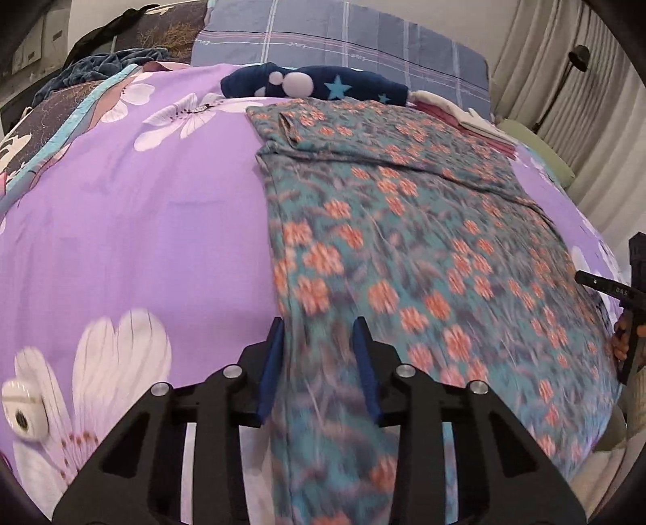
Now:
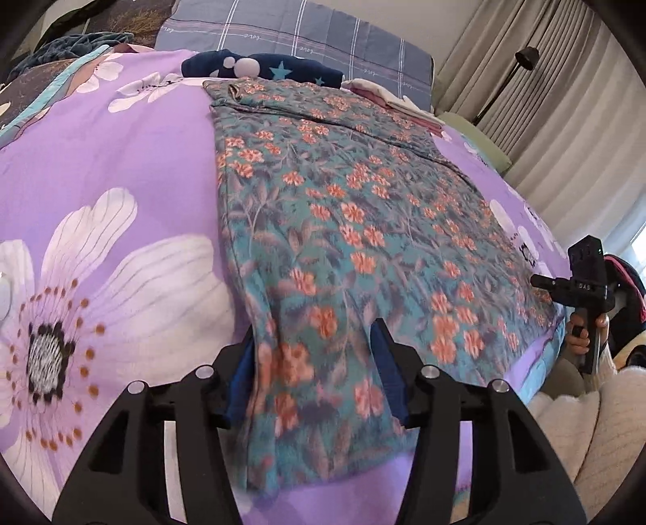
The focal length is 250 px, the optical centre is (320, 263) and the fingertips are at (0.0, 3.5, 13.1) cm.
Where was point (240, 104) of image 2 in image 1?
[298, 150]
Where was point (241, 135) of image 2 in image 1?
[306, 215]
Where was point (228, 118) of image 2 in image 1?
[284, 180]
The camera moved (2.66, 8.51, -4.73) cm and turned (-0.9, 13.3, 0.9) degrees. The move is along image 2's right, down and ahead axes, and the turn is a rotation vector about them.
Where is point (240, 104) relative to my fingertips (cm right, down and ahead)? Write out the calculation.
Match in image 1: (298, 150)
Lens distortion: too large to triangulate
Depth ≈ 24.2 cm
Right of the camera ≈ -9.4 cm
Down from the camera ≈ -18.8 cm
Offset = (right, down, depth) - fingertips = (-9.4, -18.8, 24.2) - (0.0, 3.5, 13.1) = (-9.4, -22.3, 11.1) cm
Would closing now pinch that exact spot? no
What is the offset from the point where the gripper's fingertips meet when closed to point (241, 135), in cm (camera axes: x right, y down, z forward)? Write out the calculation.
Match in image 1: (306, 215)
Lens distortion: too large to triangulate
Depth ≈ 20.5 cm
Right of the camera ≈ -7.4 cm
Down from the camera ≈ -12.1 cm
Offset = (right, down, depth) - fingertips = (-7.4, -12.1, 20.5) - (0.0, 3.5, 13.1) = (-7.4, -15.6, 7.4) cm
Would closing now pinch that exact spot? no
